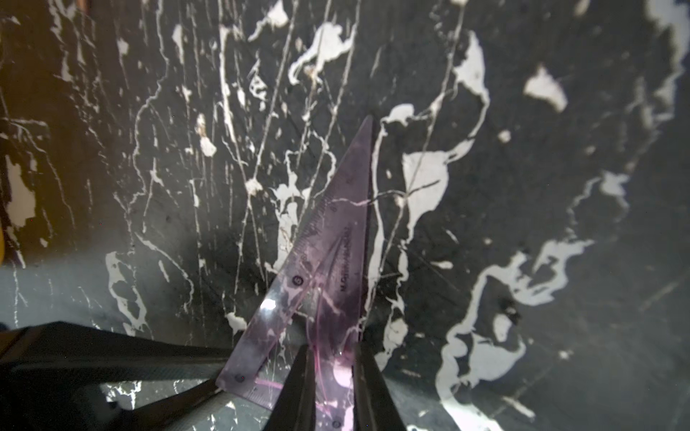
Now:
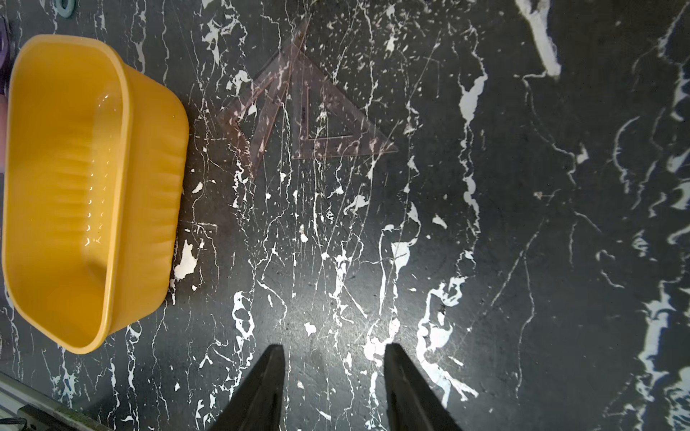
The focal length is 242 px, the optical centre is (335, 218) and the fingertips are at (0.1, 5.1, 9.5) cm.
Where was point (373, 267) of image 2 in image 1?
[356, 214]
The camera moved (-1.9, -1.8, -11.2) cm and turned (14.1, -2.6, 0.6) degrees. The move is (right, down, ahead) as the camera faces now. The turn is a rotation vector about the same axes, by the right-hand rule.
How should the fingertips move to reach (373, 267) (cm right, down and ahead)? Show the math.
Match in image 1: (356, 214)
Lens distortion: small
Without the rotation = (356, 214) rotated by (-14.1, 2.6, -0.6) degrees = (368, 274)
Parallax in y = 274 - 267 = 7 px, too small to triangulate
Depth by eye ≈ 19.6 cm
Right of the camera ≈ 3.1 cm
Down from the camera ≈ 3.7 cm
Offset = (right, down, depth) - fingertips = (3.1, 3.7, 19.6) - (0.1, 5.1, 9.5) = (3.0, -1.4, 10.1) cm
Is that point where the fingertips would close? no
